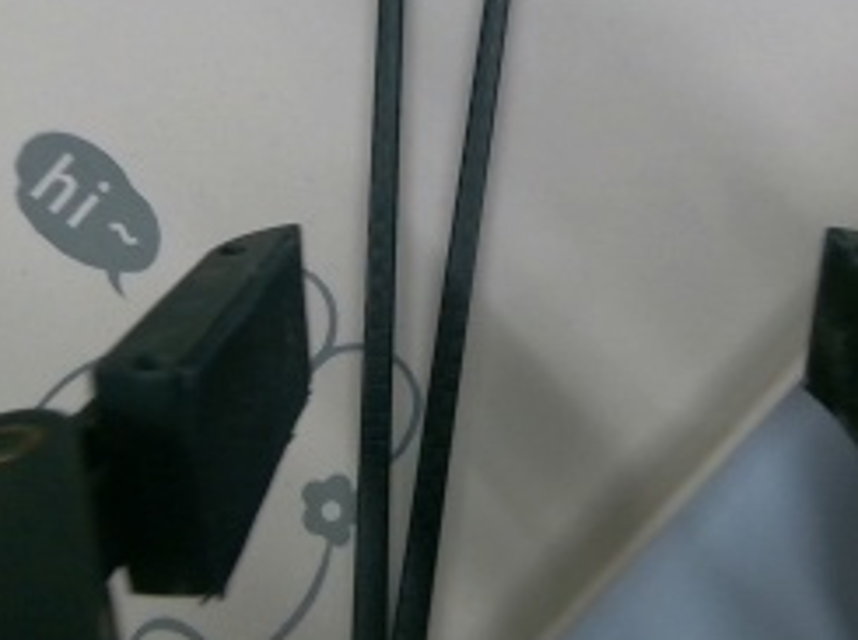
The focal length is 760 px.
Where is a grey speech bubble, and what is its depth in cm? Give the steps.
Location: (85, 211)
Edge pixels: (25, 146), (146, 267)
Size in the image = √((146 - 25)² + (267 - 146)²) = 171 px
Real size ≈ 3.3 cm
Depth = focal length × real size / size in the image = 760 × 3.3 / 171 = 14.7 cm
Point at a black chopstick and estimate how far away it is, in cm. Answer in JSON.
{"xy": [421, 550], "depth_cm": 13.7}
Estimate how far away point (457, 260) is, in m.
0.143
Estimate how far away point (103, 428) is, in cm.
6.6
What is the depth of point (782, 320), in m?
0.145
